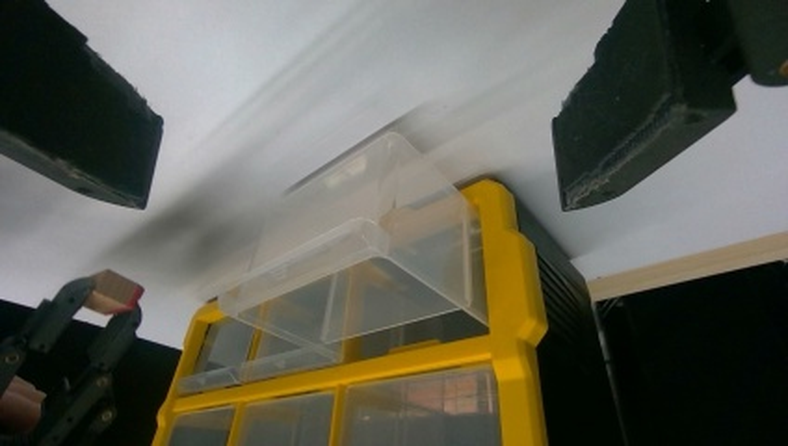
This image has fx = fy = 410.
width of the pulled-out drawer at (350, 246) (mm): 137
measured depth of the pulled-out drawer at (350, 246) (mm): 170
